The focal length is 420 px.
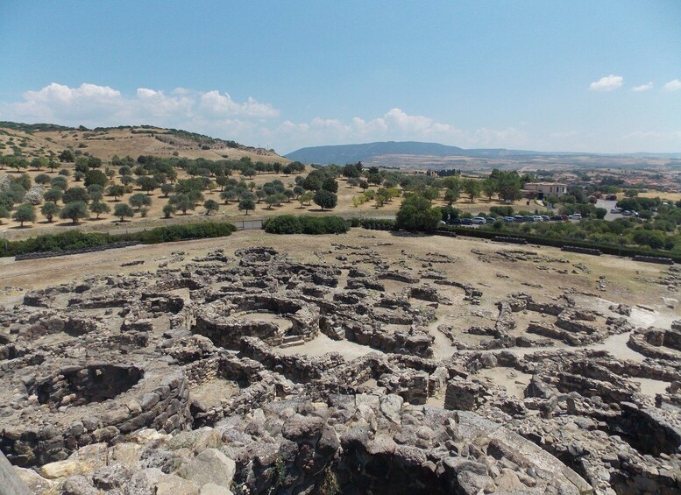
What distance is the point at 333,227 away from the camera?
55.2 metres

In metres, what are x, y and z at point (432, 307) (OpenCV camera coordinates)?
(5.82, 3.83, 26.42)

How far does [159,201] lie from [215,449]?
7218cm

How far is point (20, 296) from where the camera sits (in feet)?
90.9

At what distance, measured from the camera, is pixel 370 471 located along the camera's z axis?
897cm

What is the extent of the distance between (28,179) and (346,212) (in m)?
56.5

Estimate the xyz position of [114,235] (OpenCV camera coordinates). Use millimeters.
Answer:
(-25120, -1363, 46375)

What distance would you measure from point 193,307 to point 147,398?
39.6ft

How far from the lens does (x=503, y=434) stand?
10.2 meters

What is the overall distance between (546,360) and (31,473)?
1848cm

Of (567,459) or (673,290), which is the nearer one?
(567,459)

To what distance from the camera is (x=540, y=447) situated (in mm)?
10742

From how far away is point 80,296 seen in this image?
26219mm

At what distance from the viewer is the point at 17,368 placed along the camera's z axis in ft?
50.7

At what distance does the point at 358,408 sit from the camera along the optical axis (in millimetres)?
10750

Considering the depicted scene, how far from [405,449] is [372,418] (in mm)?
1466

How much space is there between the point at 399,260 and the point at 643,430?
29.0m

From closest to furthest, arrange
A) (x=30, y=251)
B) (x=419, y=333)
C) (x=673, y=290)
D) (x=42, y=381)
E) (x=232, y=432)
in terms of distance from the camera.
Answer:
(x=232, y=432), (x=42, y=381), (x=419, y=333), (x=673, y=290), (x=30, y=251)

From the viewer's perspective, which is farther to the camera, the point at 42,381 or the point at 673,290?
the point at 673,290

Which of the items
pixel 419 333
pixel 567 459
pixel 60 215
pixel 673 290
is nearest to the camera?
pixel 567 459

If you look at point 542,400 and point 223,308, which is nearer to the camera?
point 542,400

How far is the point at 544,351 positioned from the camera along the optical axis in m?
19.8

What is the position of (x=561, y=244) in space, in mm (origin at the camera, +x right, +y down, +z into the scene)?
(26784, -319, 50625)
